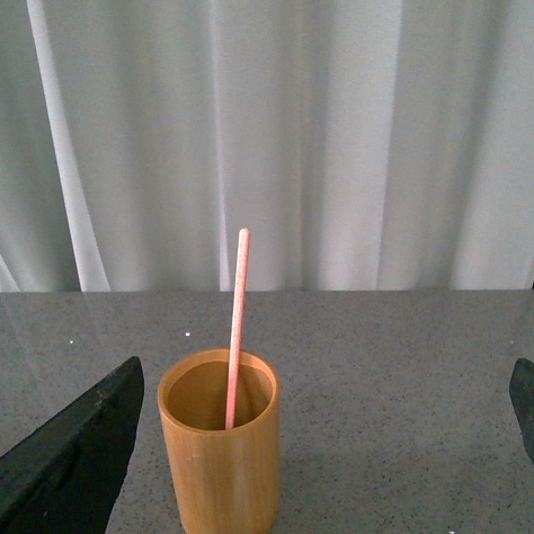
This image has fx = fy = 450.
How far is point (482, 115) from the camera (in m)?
0.546
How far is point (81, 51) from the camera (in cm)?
47.8
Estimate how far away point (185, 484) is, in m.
0.306
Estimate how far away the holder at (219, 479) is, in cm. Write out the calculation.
Physical span ≈ 7.7 cm
Edge pixels: (165, 441), (278, 441)
Span in pixels = 278 - 165 = 113 px
Depth = focal length * physical span / span in pixels = 450 * 7.7 / 113 = 30.7 cm
